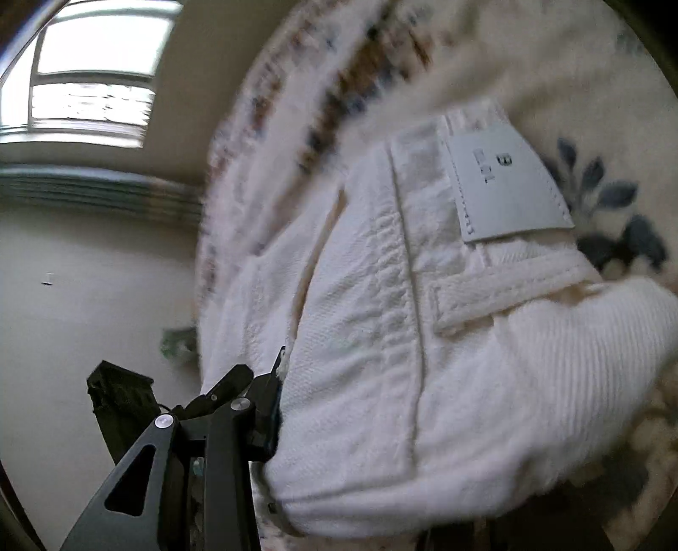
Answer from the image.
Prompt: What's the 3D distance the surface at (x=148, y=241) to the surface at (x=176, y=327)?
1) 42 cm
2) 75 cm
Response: 2)

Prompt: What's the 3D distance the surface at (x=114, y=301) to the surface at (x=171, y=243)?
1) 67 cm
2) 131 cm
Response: 1)

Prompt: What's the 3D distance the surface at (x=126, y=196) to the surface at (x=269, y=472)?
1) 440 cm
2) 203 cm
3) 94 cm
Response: 2)

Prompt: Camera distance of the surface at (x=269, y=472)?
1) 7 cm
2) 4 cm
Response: 1)

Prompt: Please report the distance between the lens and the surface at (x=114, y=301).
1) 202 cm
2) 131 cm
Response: 2)

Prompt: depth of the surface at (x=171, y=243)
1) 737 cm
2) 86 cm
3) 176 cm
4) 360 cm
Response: 3)

